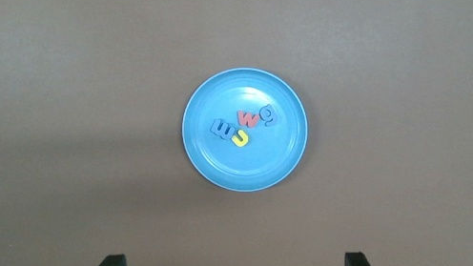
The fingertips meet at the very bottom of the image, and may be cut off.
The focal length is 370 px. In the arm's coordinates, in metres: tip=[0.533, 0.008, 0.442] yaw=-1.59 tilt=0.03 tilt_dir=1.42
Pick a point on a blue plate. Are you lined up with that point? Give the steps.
Blue plate: pixel (245, 125)
Where the gripper would land: (261, 131)
Gap right in the picture ≈ -0.025 m
Gap up in the picture ≈ 0.011 m
Picture right, in the arm's axes = (cos(yaw), sin(yaw)) = (cos(-1.59), sin(-1.59)) = (-0.019, -1.000)
Picture up, in the arm's axes = (-sin(yaw), cos(yaw)) = (1.000, -0.019)
Move = gap right × picture right + gap up × picture up = -0.025 × (-0.019, -1.000) + 0.011 × (1.000, -0.019) = (0.011, 0.025) m
Target = tip + move = (0.533, 0.008) + (0.011, 0.025) = (0.544, 0.033) m
Distance to move = √(0.011² + 0.025²) = 0.027 m
Lined up (within 0.02 m)? 0.027 ≥ 0.02, so no
